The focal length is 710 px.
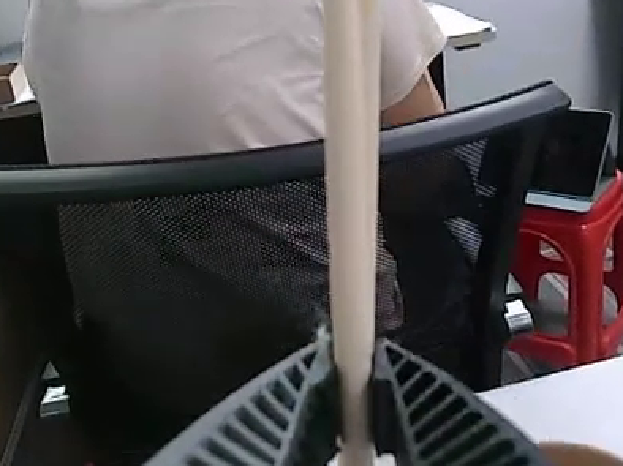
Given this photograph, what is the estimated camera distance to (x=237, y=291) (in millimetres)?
616

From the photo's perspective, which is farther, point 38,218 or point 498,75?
point 498,75

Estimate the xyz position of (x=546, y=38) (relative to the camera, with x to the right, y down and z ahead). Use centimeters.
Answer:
(71.1, -59.1, 210.2)

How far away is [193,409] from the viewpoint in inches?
27.56

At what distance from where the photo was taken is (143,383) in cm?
68.0

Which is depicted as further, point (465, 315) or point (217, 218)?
point (465, 315)

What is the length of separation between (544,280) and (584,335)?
1.447ft

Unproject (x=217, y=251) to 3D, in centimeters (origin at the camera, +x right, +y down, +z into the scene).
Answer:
(-7.5, 1.5, 58.4)

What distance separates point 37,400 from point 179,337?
0.734m

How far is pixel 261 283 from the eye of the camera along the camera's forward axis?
2.022 feet

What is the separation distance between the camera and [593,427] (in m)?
0.448

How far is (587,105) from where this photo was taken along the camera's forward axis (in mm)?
2211

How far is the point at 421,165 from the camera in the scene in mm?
563

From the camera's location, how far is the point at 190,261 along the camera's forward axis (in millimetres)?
588

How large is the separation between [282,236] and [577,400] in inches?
10.17

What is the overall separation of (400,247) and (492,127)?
15.2cm

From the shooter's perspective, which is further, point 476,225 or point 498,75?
point 498,75
